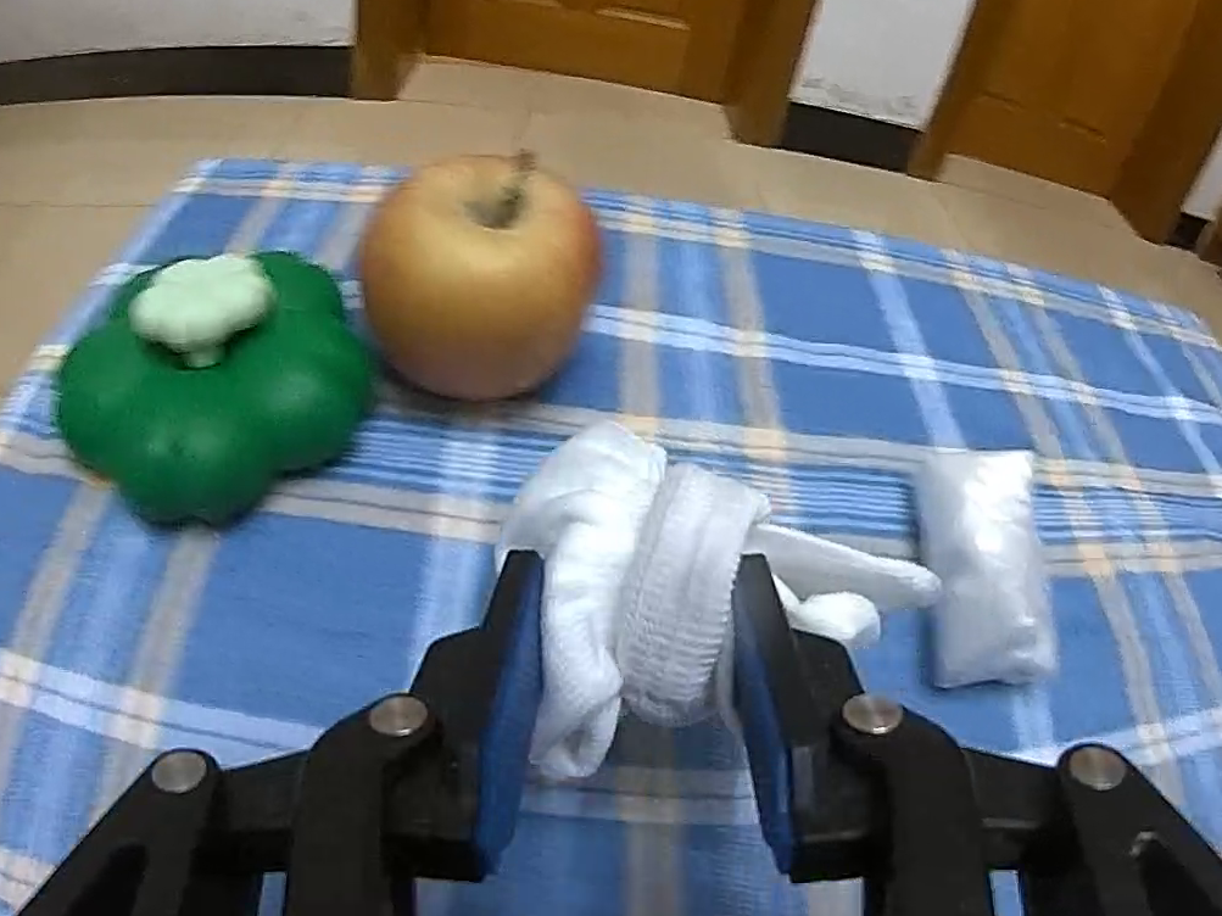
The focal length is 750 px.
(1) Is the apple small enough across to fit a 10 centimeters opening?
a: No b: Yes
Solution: b
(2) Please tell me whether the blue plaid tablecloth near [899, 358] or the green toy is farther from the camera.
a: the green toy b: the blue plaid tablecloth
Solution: b
